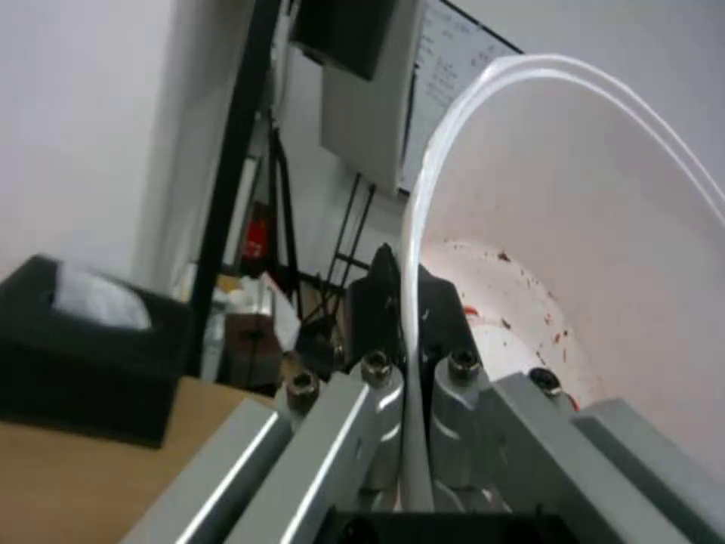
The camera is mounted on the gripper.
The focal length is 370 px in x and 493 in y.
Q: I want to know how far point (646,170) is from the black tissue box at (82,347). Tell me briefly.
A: It's about 52.8 cm.
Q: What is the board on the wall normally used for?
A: Writing notes and diagrams
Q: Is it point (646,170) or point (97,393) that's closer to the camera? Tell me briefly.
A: Point (646,170) is closer.
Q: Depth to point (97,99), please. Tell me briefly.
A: Close to 44.5 cm.
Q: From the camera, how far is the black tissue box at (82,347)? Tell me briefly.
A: About 40.3 cm from the camera.
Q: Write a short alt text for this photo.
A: A robot gripper holds the edge of a white container with red and brown specks inside, with a desk and a cluttered corner behind it.
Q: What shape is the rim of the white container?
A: The rim is curved and rounded.
